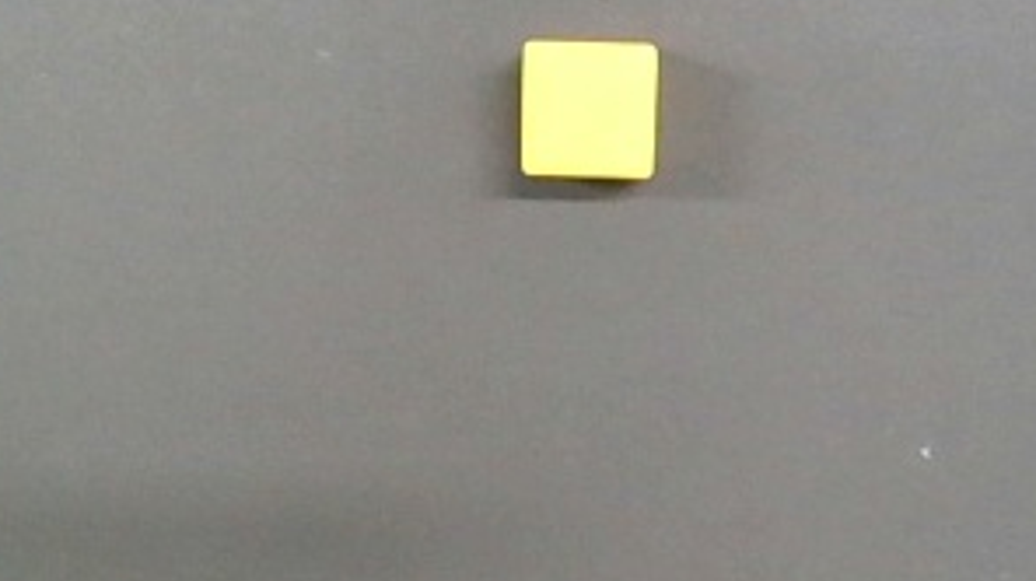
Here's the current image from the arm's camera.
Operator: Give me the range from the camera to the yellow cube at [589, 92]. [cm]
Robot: 51.0
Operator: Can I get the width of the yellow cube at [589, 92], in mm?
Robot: 50
